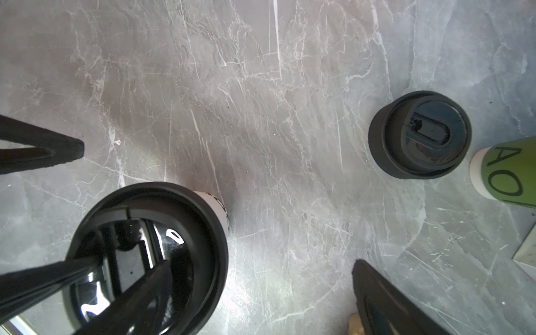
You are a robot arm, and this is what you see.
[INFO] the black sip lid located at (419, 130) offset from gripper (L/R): Right: 0.161 metres.
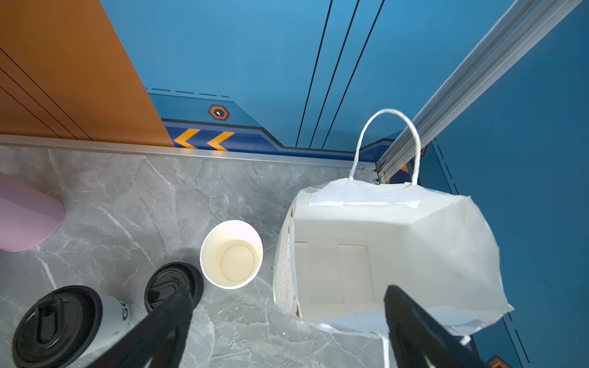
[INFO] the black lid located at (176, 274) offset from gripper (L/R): Left: 0.190 metres.
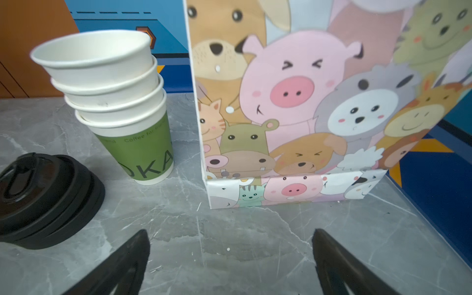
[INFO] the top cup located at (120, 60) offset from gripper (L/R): Left: 0.084 metres.
